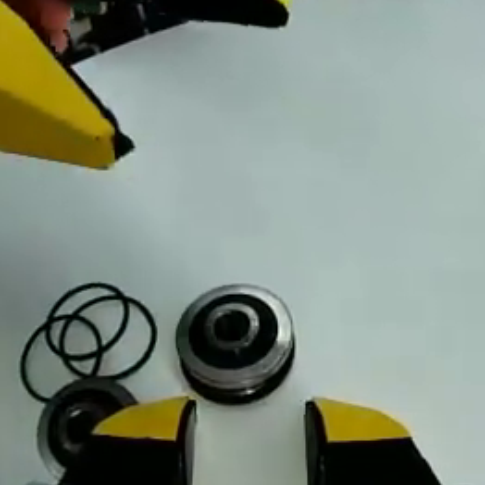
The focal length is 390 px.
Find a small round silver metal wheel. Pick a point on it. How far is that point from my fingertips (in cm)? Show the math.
Where the fingertips would meet: pixel (262, 385), depth: about 12.5 cm
Small round silver metal wheel: pixel (234, 335), depth: about 13.2 cm
Forward = object depth - fingertip depth = 13.2 - 12.5 = 0.7 cm
Right of the fingertips: about -1.0 cm
Down from the fingertips: about -1.7 cm
Straight-line distance = sqrt(forward^2 + right^2 + down^2) = sqrt(0.7^2 + (-1.0)^2 + (-1.7)^2) = 2.1 cm
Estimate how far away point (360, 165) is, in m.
0.230
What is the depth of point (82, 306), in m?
0.171
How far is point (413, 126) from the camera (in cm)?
25.9
